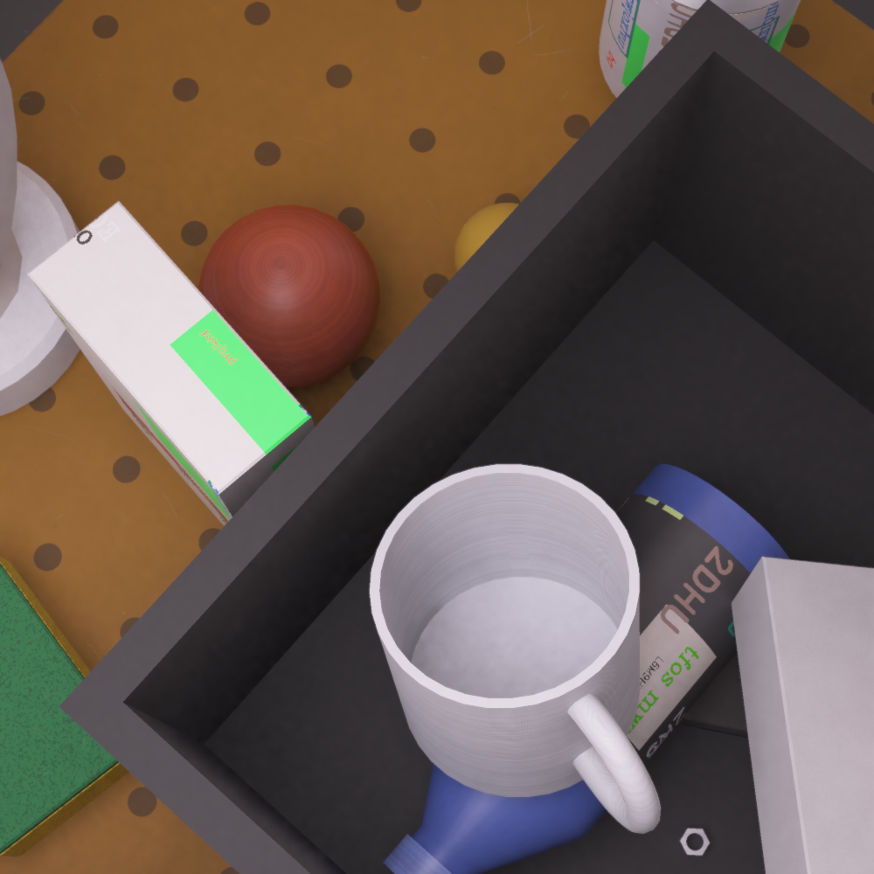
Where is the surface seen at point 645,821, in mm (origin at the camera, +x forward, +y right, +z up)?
(501, 62, -114)

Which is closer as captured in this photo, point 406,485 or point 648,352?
point 406,485

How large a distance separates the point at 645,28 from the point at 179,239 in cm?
21.0

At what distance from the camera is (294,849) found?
521 mm

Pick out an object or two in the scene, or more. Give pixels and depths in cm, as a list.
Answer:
- ball (294, 290): 62.7 cm
- nut (702, 836): 63.6 cm

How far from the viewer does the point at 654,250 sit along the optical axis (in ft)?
2.298

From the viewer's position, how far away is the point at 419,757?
650mm

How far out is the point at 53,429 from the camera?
27.02 inches

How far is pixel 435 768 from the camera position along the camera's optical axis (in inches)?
23.59

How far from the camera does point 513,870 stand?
0.639 m

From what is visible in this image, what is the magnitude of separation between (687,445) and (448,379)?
0.160 metres

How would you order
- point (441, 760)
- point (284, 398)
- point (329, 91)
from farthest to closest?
1. point (329, 91)
2. point (441, 760)
3. point (284, 398)

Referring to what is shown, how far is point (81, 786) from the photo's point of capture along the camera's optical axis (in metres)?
0.613

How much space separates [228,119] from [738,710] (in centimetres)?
32.4

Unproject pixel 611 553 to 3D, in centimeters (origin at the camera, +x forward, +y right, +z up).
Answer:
(53.7, 5.5, -3.7)

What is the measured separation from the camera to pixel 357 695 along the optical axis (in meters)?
0.656

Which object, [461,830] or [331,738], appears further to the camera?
[331,738]

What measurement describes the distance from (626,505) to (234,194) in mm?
220
